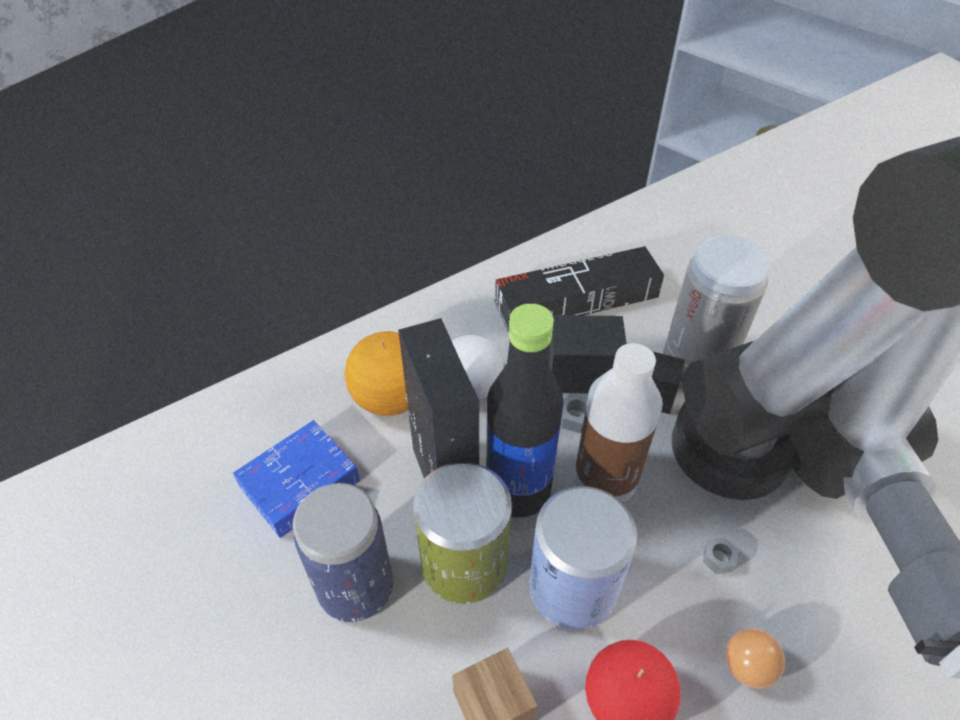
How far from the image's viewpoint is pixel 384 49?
9.510 ft

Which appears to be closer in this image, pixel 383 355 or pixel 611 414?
pixel 611 414

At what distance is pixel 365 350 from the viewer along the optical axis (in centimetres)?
71.4

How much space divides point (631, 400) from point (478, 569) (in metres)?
0.17

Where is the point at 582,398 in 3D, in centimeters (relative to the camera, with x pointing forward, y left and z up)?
(74.9, -10.1, -3.8)

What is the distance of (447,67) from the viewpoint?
2.82m

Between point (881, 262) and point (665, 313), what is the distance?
0.42m

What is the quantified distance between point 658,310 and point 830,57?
40.25 inches

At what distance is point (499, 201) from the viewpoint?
2.33m

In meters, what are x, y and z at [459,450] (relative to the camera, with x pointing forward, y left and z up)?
(0.594, 0.016, -0.070)

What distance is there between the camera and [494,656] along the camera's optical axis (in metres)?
0.56

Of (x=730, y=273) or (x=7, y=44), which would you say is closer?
(x=730, y=273)

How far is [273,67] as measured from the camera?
9.243 feet

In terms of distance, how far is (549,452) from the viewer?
0.62 m

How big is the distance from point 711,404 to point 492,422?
0.633 ft

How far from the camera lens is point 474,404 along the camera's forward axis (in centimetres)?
55.5

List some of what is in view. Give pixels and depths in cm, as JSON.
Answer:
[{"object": "can", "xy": [463, 531], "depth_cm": 55.8}, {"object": "jar", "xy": [717, 298], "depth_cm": 68.0}]
